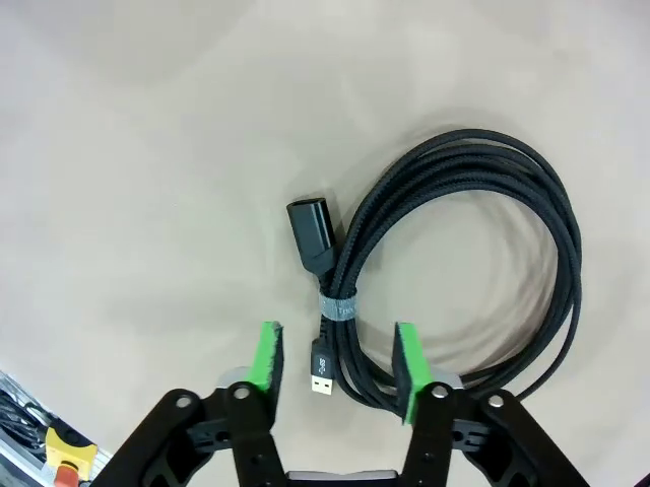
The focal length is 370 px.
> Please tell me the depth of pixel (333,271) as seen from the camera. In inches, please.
Approx. 6.4 in.
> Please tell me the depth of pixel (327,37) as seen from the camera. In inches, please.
Approx. 5.3 in.
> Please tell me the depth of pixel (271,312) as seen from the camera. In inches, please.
Approx. 7.3 in.
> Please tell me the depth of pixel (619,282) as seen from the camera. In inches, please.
Approx. 7.4 in.
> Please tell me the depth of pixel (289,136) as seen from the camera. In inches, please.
Approx. 5.9 in.
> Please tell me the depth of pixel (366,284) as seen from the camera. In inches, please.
Approx. 7.1 in.
